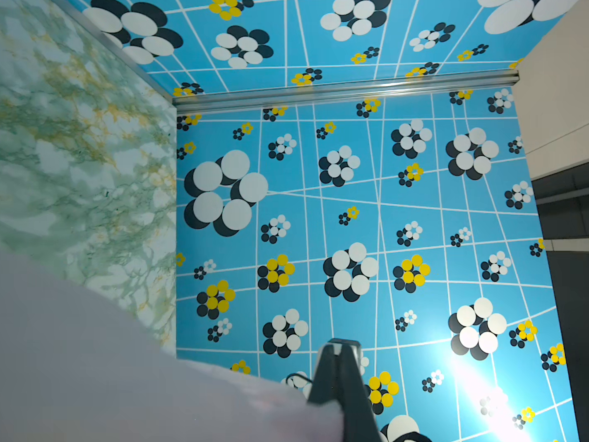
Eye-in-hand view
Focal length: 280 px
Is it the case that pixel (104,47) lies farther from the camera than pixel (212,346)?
No.
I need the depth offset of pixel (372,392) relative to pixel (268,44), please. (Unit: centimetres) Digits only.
9.9
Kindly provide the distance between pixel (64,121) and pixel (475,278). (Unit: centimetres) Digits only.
87.6
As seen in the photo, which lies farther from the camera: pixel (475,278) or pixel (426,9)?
pixel (475,278)
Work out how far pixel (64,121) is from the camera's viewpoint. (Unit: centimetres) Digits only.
45.4
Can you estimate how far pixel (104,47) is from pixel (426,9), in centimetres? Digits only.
60.6
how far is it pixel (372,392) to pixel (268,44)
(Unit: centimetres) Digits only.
80.0
